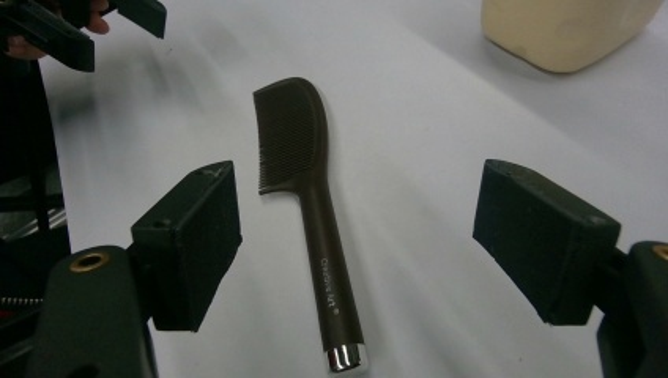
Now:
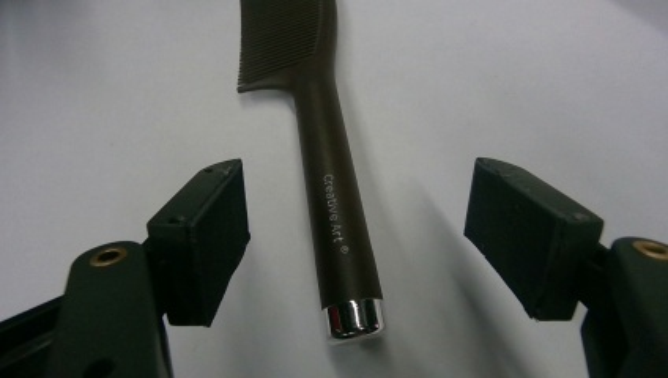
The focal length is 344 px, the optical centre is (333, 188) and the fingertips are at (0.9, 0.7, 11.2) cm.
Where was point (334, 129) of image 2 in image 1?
[328, 224]
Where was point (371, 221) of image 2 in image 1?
[355, 289]
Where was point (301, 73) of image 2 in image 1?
[303, 179]
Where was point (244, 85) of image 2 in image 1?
[263, 189]
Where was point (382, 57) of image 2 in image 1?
[362, 159]
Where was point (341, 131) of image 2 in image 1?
[333, 224]
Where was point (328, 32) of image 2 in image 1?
[321, 144]
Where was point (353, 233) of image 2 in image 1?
[342, 299]
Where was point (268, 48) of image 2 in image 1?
[279, 159]
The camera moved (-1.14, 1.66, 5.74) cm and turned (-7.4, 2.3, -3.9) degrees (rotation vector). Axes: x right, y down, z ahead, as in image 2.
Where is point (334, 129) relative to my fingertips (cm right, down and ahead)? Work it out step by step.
Match in image 1: (328, 224)
Lens distortion: small
Without the rotation = (328, 224) rotated by (7.4, -2.3, 3.9) degrees = (313, 179)
Shift in y = 179 - 129 = 50 px
Pixels from centre = 179 - 188 = -9 px
Depth = (focal length · move down - pixels from centre · move ahead) / shift = (344 · 1.66 - (-9) · 5.74) / 50 = (571.04 - (-51.66)) / 50 = 622.7 / 50 = 12.5 cm
Right of the camera = (x - centre x) · depth / focal length = (334 - 333) · 12.5 / 344 = 0.0 cm
Down from the camera = (y - centre y) · depth / focal length = (129 - 188) · 12.5 / 344 = -2.1 cm
Offset = (right, down, depth) - fingertips = (0.0, -2.1, 12.5) - (0.9, 0.7, 11.2) = (-0.9, -2.8, 1.3) cm
Between the fingers? no
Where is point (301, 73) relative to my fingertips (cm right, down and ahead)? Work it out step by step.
Match in image 1: (303, 179)
Lens distortion: small
Without the rotation = (303, 179) rotated by (7.4, -2.3, 3.9) degrees = (291, 131)
Shift in y = 131 - 73 = 58 px
Pixels from centre = 131 - 188 = -57 px
Depth = (focal length · move down - pixels from centre · move ahead) / shift = (344 · 1.66 - (-57) · 5.74) / 58 = (571.04 - (-327.18)) / 58 = 898.22 / 58 = 15.5 cm
Right of the camera = (x - centre x) · depth / focal length = (301 - 333) · 15.5 / 344 = -1.4 cm
Down from the camera = (y - centre y) · depth / focal length = (73 - 188) · 15.5 / 344 = -5.2 cm
Offset = (right, down, depth) - fingertips = (-1.4, -5.2, 15.5) - (0.9, 0.7, 11.2) = (-2.3, -5.9, 4.3) cm
Between the fingers? no
